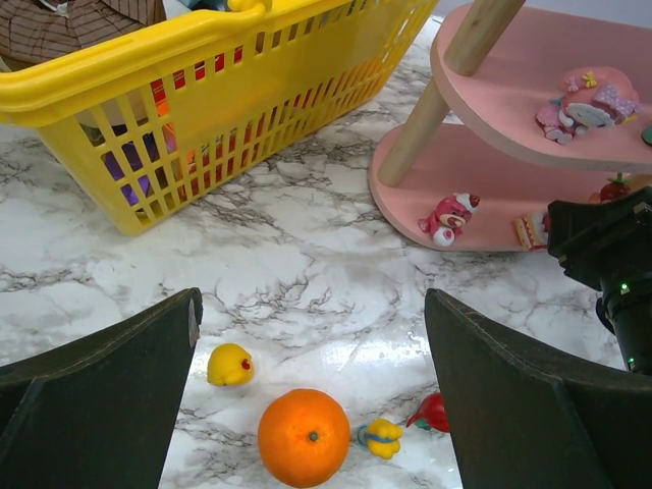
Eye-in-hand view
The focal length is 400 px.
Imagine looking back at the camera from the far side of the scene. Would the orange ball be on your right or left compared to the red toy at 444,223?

right

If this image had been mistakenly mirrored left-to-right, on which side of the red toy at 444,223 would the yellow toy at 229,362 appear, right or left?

right

